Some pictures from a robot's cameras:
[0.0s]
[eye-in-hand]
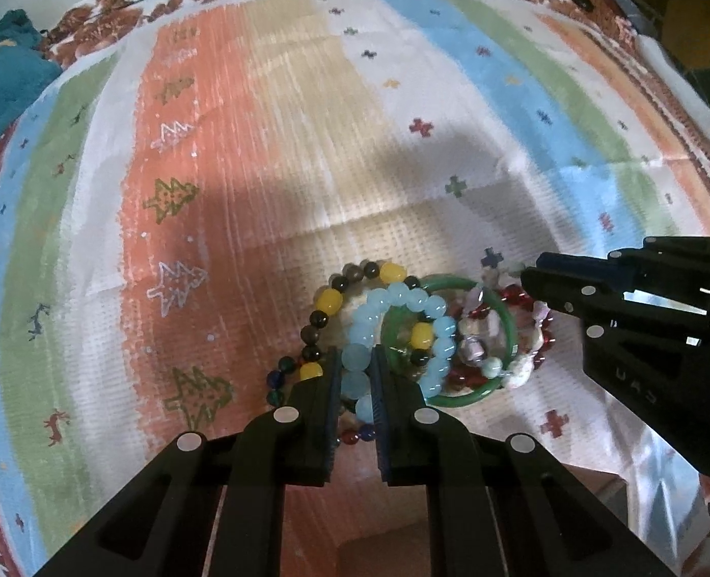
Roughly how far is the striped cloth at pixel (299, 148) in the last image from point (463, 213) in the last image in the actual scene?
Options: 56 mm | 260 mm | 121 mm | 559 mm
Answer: 121 mm
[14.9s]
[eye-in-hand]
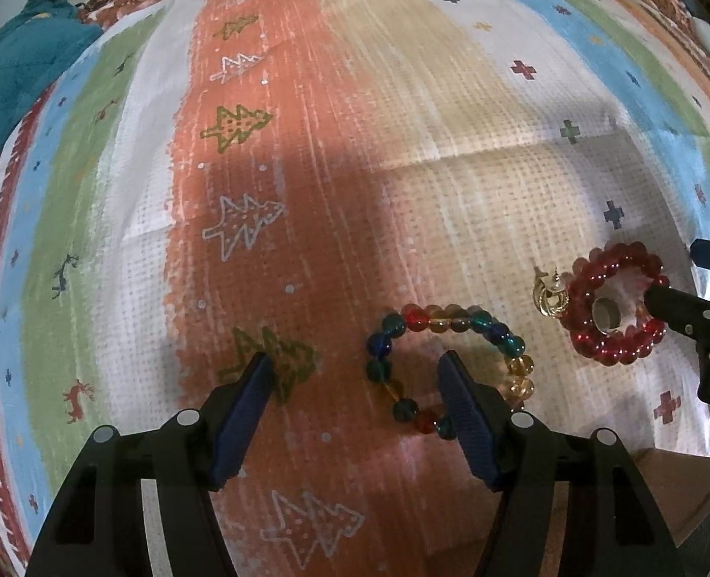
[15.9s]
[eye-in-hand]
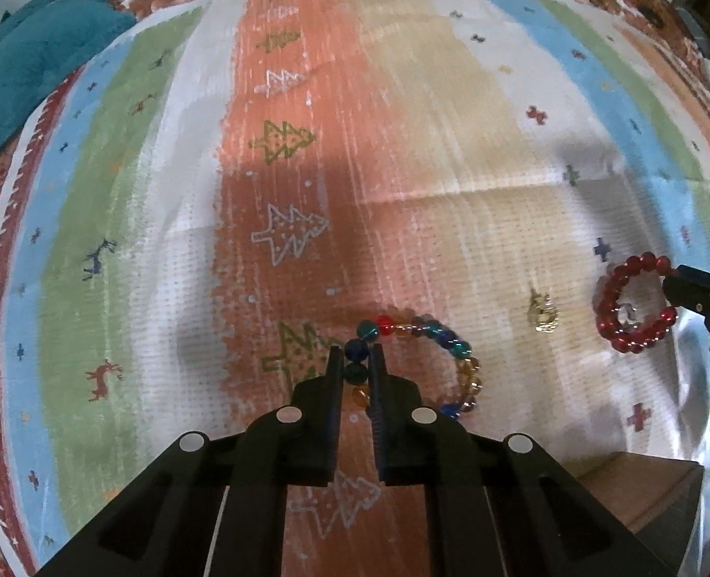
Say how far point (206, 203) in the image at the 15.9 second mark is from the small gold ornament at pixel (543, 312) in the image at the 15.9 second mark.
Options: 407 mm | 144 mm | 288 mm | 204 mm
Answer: 204 mm
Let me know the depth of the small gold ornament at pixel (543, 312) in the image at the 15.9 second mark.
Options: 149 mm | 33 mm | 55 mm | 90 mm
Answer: 149 mm
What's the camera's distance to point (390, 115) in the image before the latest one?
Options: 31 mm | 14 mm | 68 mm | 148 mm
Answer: 148 mm
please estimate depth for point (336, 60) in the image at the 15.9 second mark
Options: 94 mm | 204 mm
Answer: 204 mm
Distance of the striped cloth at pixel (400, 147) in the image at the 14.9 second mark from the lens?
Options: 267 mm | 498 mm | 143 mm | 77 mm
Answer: 143 mm
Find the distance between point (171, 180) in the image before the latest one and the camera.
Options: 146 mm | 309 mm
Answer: 146 mm
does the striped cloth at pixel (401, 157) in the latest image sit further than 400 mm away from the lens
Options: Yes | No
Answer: No
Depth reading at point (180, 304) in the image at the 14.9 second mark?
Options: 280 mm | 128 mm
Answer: 128 mm
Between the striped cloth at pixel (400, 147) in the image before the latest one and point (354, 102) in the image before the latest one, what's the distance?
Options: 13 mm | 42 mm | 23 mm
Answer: 42 mm
